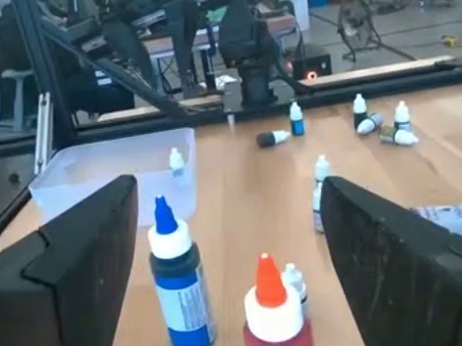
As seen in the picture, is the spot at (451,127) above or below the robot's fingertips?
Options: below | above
above

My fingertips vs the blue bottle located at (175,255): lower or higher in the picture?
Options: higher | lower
higher

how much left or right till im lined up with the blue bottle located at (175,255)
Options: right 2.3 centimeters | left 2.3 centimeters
left 2.3 centimeters

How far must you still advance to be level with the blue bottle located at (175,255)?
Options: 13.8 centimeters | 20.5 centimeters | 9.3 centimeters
13.8 centimeters

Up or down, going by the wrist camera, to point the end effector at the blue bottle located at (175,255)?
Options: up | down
down

